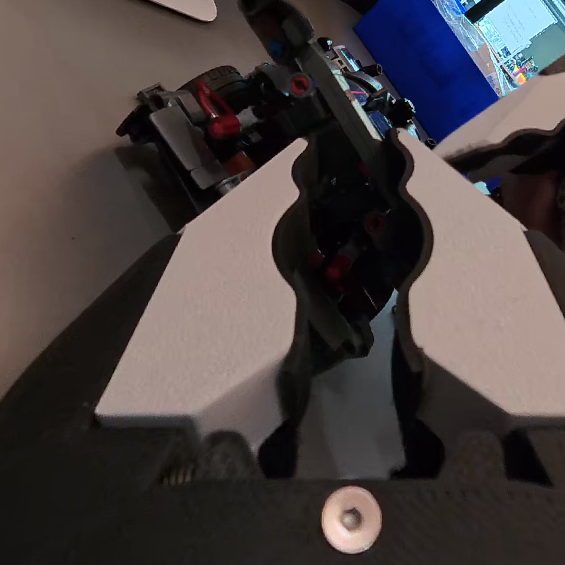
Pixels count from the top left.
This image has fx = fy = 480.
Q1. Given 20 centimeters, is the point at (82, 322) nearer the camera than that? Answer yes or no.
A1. yes

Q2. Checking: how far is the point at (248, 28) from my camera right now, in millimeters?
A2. 334 millimeters

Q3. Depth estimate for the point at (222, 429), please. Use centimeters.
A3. 7.1 centimeters

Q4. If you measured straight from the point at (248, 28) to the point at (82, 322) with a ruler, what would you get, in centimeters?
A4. 31.7 centimeters

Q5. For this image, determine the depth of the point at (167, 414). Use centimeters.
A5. 7.1 centimeters

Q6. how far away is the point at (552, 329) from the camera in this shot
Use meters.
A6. 0.071 meters

